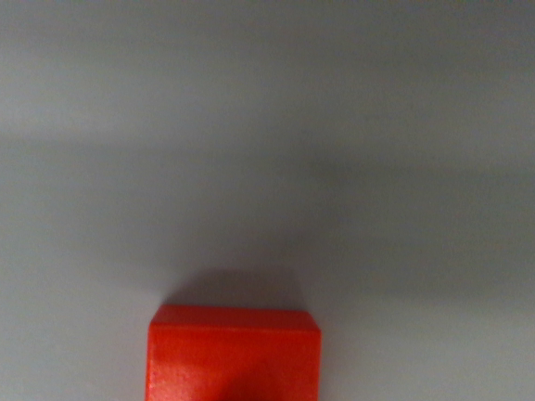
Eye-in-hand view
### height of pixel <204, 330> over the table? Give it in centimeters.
2.0 centimeters

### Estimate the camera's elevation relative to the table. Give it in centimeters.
15.8 centimeters

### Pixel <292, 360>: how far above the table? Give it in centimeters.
1.9 centimeters

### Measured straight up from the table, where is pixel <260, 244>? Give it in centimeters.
0.0 centimeters

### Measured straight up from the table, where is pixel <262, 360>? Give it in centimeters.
1.9 centimeters

